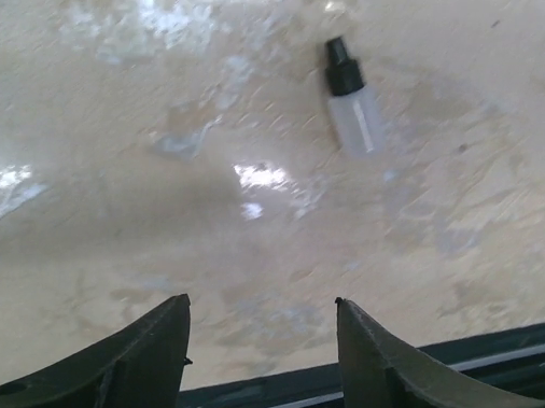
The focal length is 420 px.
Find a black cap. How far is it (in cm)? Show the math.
Location: (344, 74)
Opposite edges: (331, 40), (349, 92)
Span in pixels = √((349 - 331)² + (92 - 40)²) = 55 px
Real span ≈ 2.4 cm
Distance = focal length × real span / span in pixels = 420 × 2.4 / 55 = 18.3 cm
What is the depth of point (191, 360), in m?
0.235
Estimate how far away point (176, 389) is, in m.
0.132
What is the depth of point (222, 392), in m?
0.251
